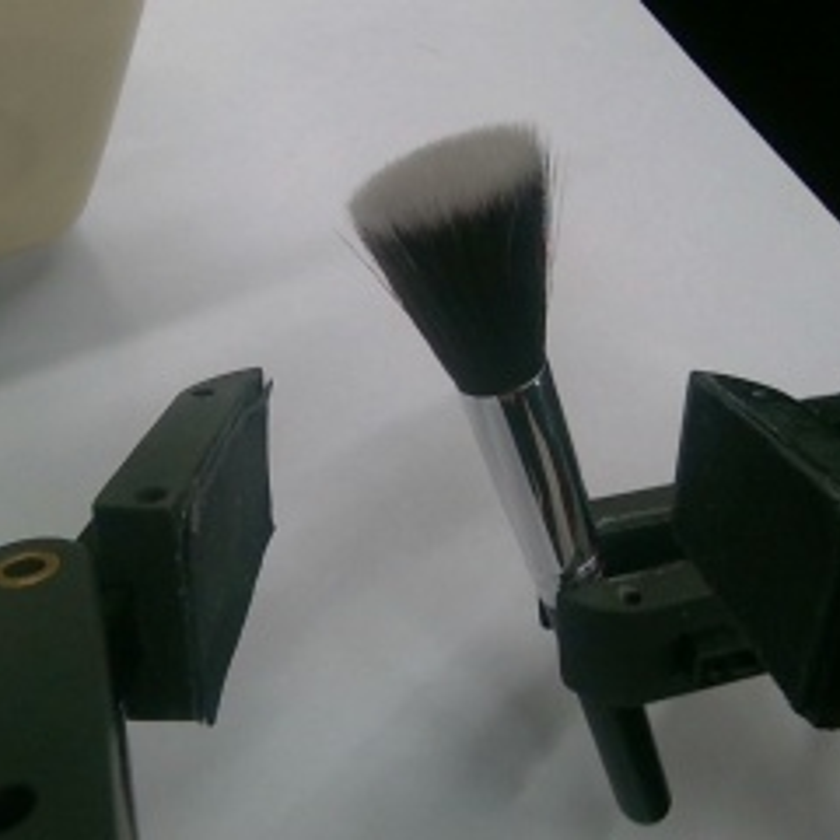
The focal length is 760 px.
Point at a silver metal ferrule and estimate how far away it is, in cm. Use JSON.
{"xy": [519, 428], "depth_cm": 11.0}
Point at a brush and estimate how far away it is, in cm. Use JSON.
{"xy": [446, 211], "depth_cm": 9.4}
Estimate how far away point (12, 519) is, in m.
0.158
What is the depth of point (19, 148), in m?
0.149
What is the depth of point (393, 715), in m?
0.179
